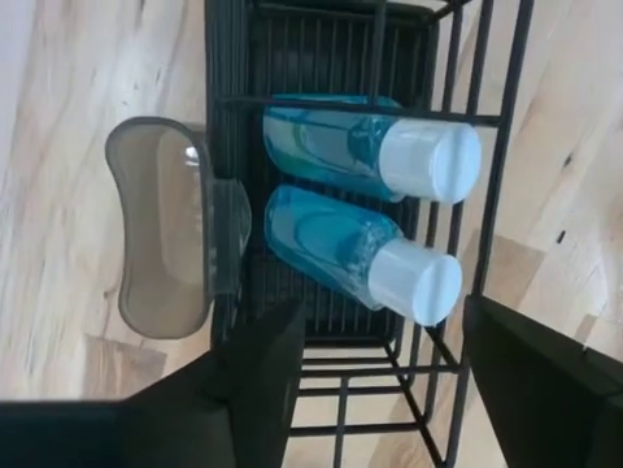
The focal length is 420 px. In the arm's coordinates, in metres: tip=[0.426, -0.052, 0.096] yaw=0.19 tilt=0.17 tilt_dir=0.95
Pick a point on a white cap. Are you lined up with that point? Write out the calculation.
White cap: at (415, 274)
Going straight down, the gripper lands at: (374, 284)
Gap right in the image ≈ 0.010 m
Gap up in the image ≈ 0.005 m
Image right, in the arm's axes = (cos(yaw), sin(yaw)) = (cos(0.19), sin(0.19)) = (0.982, 0.189)
Image up, in the arm's axes = (-sin(yaw), cos(yaw)) = (-0.189, 0.982)
Move = gap right × image right + gap up × image up = 0.010 × (0.982, 0.189) + 0.005 × (-0.189, 0.982) = (0.009, 0.007) m
Target = tip + move = (0.426, -0.052) + (0.009, 0.007) = (0.435, -0.045) m
Length of the move = √(0.009² + 0.007²) = 0.011 m
Lined up (within 0.02 m)? 0.011 < 0.02, so yes
